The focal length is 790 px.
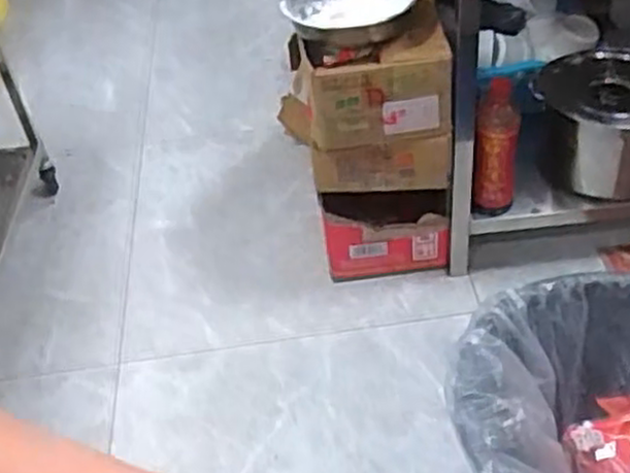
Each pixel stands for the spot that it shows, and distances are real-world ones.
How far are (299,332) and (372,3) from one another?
714mm

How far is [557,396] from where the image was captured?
119.3 centimetres

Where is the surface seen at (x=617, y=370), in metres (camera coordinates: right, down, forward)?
(0.451, 0.200, 1.171)

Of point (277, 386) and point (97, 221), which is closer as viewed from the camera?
point (277, 386)

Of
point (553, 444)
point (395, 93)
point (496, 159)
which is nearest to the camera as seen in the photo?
point (553, 444)

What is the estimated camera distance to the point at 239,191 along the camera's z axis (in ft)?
6.831

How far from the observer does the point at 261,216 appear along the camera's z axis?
6.578 feet

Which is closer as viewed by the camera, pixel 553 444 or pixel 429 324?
pixel 553 444

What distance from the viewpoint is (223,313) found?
1.838 m

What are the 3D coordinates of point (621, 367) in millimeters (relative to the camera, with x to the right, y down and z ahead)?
(457, 195, 1168)

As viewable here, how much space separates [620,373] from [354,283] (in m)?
0.760

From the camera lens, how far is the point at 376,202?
65.14 inches

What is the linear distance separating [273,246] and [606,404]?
959 mm

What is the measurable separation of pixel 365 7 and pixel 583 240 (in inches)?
30.59

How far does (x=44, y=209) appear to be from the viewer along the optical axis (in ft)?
6.921

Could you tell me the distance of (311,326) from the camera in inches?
68.55

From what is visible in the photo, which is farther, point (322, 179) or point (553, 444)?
point (322, 179)

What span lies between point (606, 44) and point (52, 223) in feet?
4.761

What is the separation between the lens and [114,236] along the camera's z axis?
2.041 m

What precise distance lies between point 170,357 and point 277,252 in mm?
368

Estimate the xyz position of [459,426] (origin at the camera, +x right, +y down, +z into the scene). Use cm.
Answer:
(18.4, 24.1, 100.2)

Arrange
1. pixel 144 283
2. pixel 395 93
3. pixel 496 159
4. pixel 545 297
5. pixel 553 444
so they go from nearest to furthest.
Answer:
pixel 553 444, pixel 545 297, pixel 395 93, pixel 496 159, pixel 144 283

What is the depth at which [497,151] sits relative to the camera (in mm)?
1591
